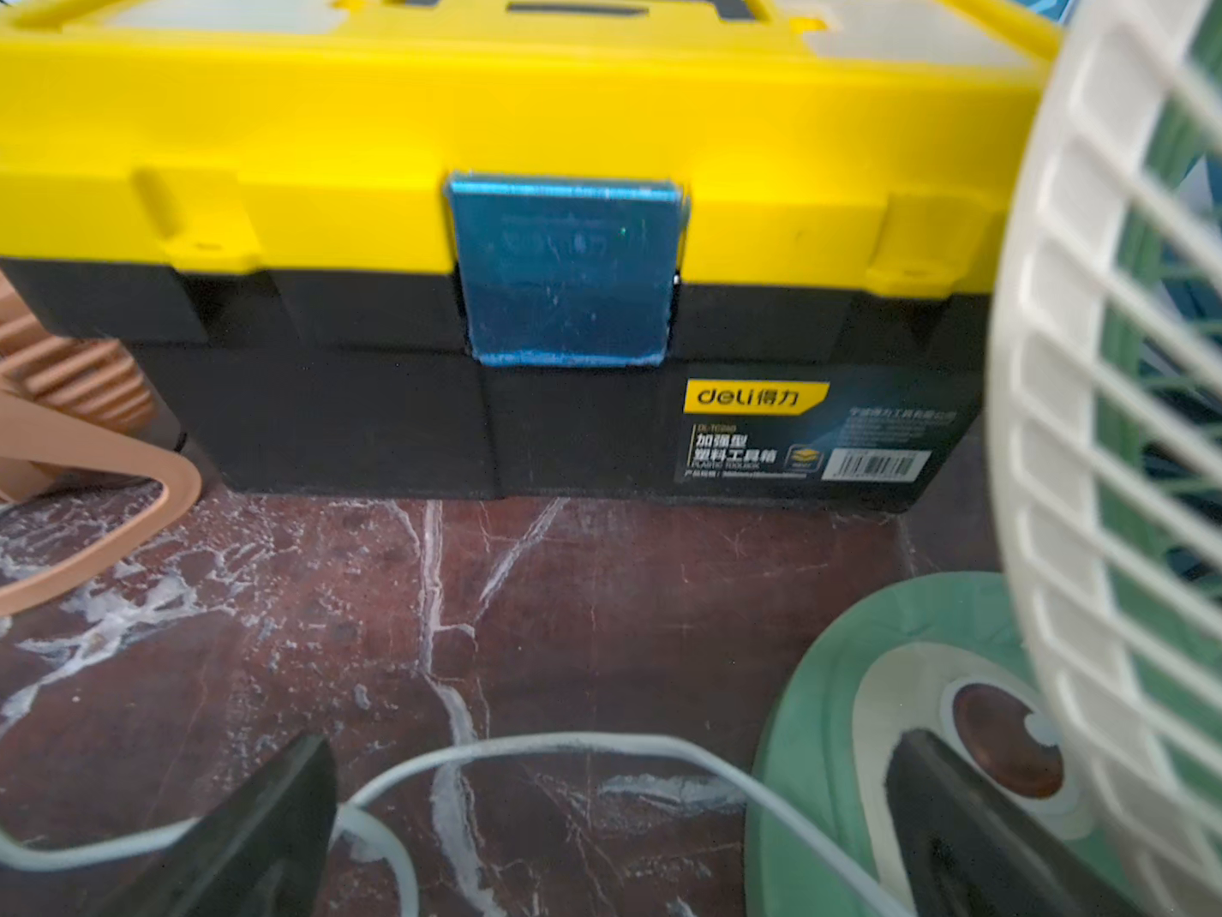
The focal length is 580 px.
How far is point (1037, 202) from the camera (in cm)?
7.8
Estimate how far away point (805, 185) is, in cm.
16.0
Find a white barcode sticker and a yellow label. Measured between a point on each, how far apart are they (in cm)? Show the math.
White barcode sticker: at (875, 464), depth ≈ 24.9 cm
Yellow label: at (754, 396), depth ≈ 22.3 cm
Offset across the image ≈ 6.4 cm
Depth offset = 24.9 − 22.3 = 2.6 cm
Straight-line distance = √(offset across the image² + depth offset²) = √(6.4² + 2.6²) = 6.9 cm
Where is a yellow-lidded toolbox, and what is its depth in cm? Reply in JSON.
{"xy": [356, 386], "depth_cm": 21.4}
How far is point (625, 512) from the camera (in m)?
0.279
